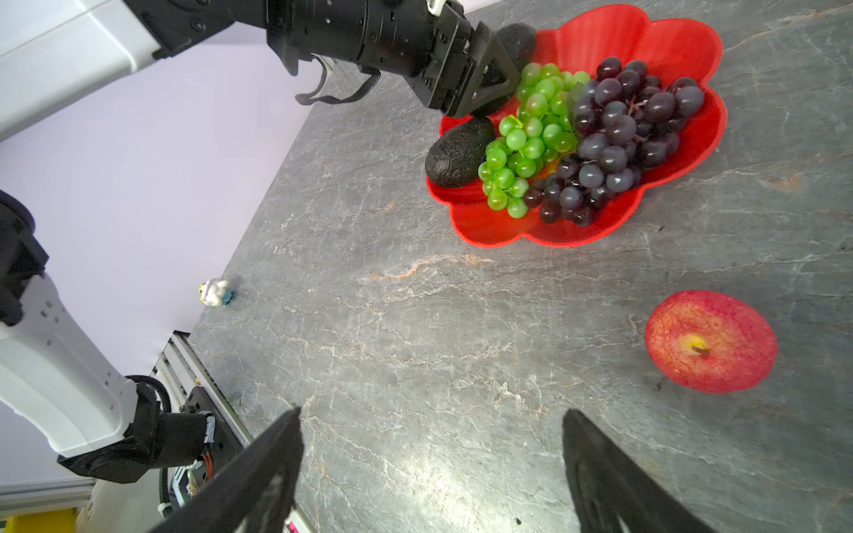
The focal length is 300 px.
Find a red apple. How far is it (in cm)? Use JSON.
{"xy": [712, 347], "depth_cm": 16.3}
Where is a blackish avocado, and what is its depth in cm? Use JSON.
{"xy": [457, 152], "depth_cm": 29.7}
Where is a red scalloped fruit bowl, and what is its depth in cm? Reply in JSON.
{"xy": [679, 45], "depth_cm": 24.6}
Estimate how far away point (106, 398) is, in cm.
30.4
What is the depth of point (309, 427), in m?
0.354
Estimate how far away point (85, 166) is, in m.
0.525
